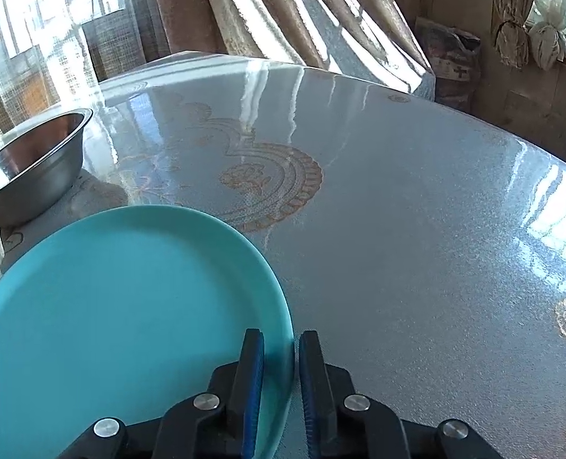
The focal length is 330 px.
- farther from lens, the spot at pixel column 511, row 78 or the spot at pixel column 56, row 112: The spot at pixel column 511, row 78
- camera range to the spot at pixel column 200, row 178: 23.8 centimetres
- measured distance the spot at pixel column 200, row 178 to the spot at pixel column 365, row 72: 104.1 centimetres
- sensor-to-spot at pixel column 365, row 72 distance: 105.5 centimetres
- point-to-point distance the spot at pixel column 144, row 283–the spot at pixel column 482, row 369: 17.2 centimetres
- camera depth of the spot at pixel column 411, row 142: 25.7 centimetres
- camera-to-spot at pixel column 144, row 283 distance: 16.2 centimetres
